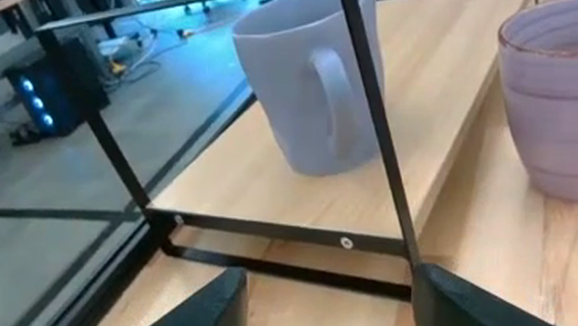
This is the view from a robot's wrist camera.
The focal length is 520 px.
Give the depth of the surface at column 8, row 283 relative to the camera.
1.95 meters
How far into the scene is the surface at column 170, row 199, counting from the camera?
0.36 meters
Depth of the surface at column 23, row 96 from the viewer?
2.98 meters
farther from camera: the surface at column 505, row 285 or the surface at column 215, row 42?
the surface at column 215, row 42
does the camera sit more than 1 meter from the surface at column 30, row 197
yep
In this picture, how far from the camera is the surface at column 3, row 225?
2.39 meters
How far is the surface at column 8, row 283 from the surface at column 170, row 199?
1.94 meters
